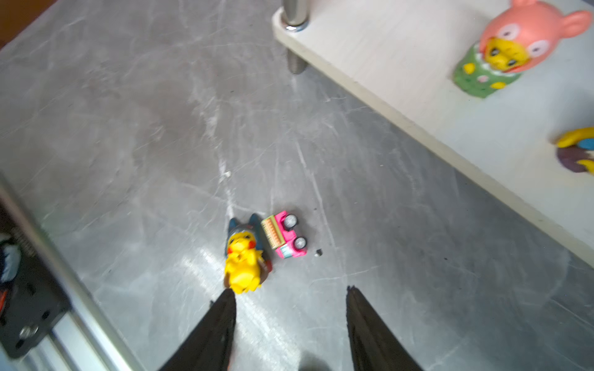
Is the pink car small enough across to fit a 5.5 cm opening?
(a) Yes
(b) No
(a)
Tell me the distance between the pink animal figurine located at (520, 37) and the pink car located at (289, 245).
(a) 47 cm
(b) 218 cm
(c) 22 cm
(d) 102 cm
(c)
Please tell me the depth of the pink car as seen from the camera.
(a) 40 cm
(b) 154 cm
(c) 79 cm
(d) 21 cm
(d)
